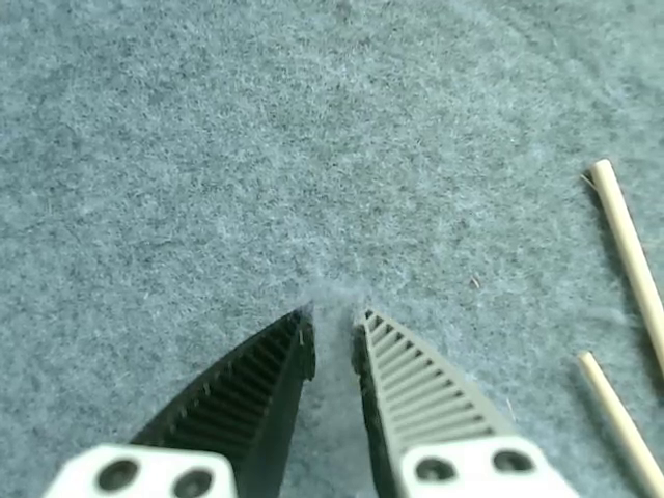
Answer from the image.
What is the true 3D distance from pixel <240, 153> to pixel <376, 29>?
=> Looks like 0.061m.
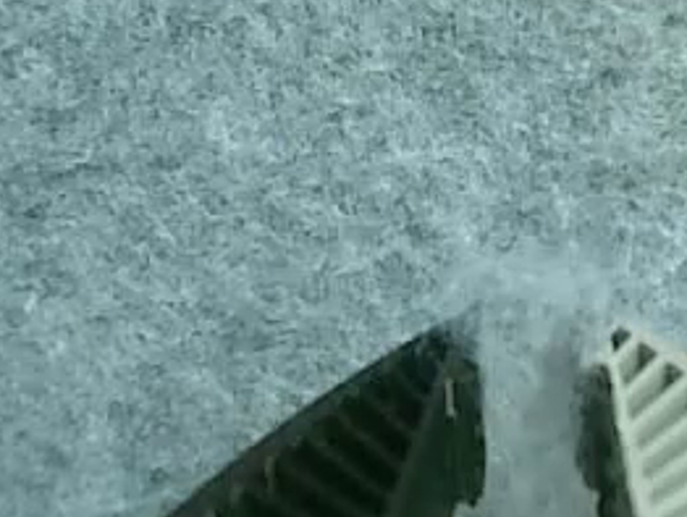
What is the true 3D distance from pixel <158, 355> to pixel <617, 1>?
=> Looks like 0.076m.
